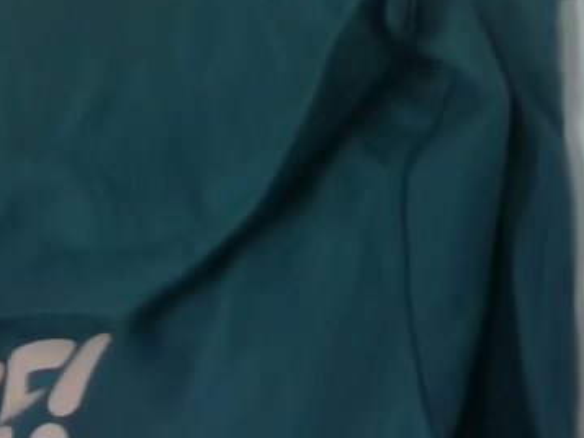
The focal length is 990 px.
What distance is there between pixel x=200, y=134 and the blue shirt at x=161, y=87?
roughly 4.2 cm
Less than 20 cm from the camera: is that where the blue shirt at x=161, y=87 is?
no
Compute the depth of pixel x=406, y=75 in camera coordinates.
roughly 36.7 cm
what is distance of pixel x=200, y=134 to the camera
roughly 41.6 cm
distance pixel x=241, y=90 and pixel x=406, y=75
roughly 8.2 cm
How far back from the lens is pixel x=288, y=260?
roughly 36.0 cm
